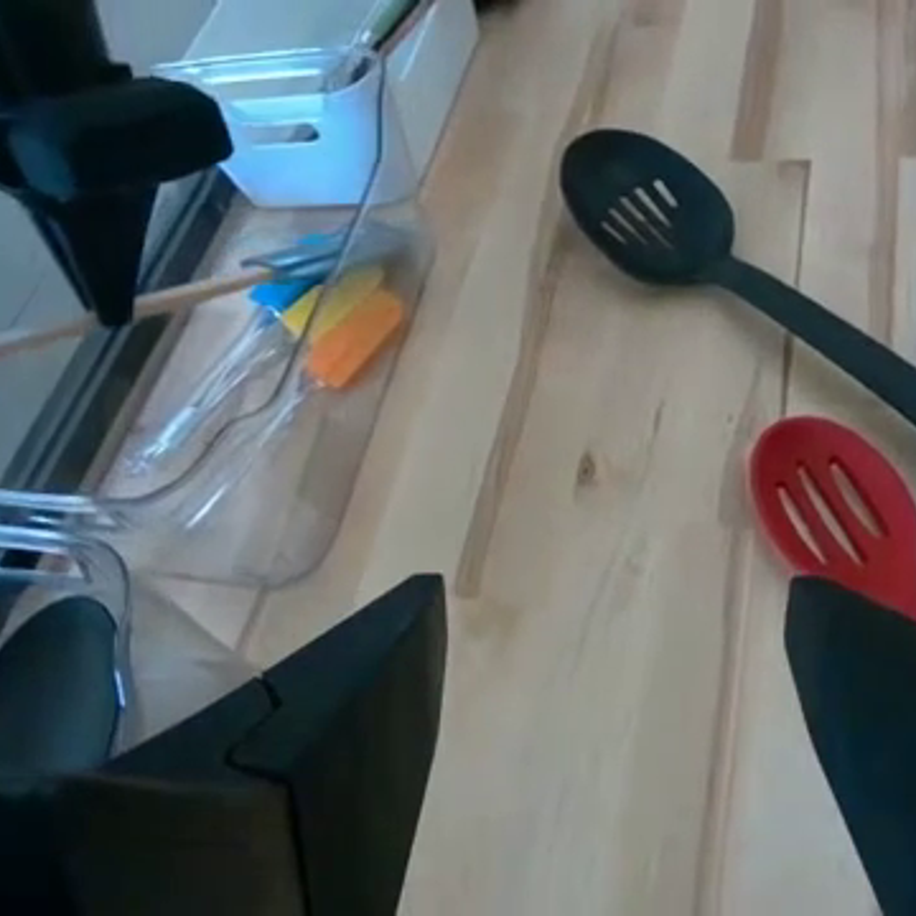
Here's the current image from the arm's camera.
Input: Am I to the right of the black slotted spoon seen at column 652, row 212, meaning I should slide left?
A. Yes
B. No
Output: B
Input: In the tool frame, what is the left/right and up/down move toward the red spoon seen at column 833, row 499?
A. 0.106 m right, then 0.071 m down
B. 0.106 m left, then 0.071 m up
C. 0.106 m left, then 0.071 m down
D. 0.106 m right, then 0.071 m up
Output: A
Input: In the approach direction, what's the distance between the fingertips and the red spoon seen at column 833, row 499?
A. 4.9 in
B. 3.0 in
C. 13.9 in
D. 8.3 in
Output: D
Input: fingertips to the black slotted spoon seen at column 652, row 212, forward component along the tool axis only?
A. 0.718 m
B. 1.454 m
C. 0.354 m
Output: C
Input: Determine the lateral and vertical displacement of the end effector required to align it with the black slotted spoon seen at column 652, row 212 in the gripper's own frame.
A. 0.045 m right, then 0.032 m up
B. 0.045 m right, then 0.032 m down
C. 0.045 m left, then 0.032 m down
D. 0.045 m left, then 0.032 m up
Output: A
